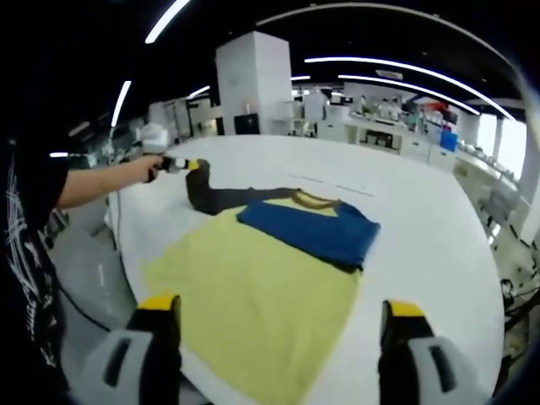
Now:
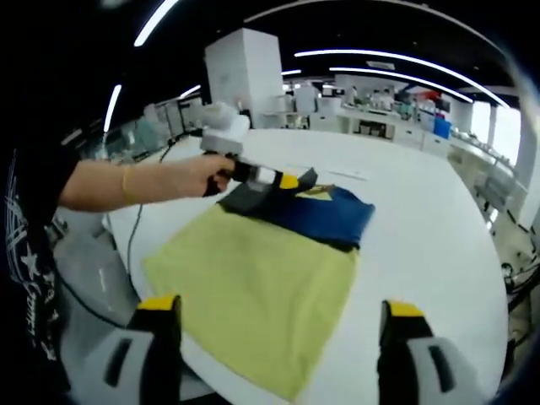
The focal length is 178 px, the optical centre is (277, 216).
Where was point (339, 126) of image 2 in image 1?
[346, 134]
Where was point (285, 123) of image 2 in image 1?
[292, 129]
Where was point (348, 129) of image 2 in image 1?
[355, 138]
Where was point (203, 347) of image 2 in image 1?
[200, 359]
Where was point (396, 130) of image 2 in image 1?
[403, 141]
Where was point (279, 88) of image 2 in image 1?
[288, 93]
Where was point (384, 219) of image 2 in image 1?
[388, 238]
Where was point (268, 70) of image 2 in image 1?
[278, 74]
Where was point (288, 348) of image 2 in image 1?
[285, 366]
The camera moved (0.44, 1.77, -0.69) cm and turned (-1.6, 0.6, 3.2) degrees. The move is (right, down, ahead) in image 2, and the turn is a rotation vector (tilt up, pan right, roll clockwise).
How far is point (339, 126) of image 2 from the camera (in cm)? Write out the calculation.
In image 1: (346, 134)
Lens distortion: too large to triangulate
Estimated depth: about 219.9 cm
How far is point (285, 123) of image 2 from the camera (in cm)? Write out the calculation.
In image 1: (292, 129)
Lens distortion: too large to triangulate
Estimated depth: about 272.5 cm
